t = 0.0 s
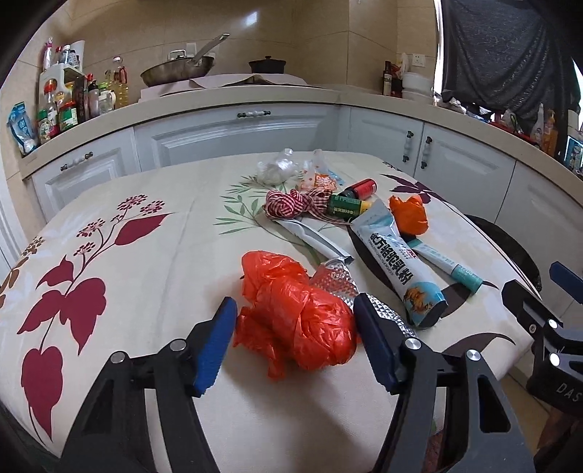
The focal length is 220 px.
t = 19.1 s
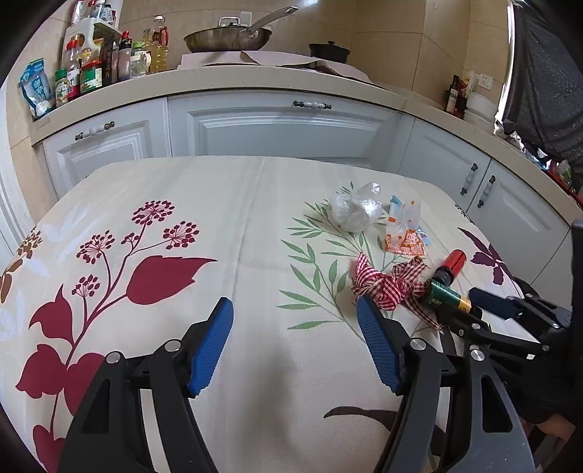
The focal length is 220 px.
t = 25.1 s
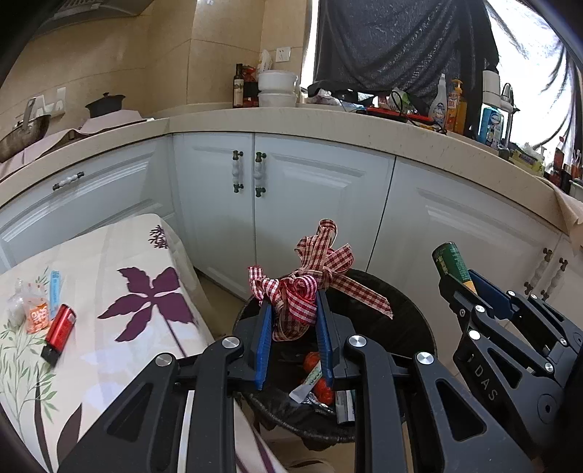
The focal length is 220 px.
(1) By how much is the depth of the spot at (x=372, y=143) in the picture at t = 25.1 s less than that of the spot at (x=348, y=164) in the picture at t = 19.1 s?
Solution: 0.414m
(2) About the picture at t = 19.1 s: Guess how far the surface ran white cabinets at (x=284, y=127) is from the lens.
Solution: 0.580m
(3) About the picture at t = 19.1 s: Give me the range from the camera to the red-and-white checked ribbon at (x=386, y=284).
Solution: 0.155m
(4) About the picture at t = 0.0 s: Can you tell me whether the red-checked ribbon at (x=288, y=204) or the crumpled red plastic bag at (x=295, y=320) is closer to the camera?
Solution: the crumpled red plastic bag
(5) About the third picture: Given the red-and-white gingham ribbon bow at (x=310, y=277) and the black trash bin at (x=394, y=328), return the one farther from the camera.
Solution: the black trash bin
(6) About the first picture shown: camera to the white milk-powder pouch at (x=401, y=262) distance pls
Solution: 0.150m
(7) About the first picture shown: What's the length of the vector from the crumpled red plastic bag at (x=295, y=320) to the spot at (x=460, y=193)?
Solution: 0.748m
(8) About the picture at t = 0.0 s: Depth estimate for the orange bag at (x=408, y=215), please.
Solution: 0.202m
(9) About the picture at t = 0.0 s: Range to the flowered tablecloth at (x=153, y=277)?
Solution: 0.164m
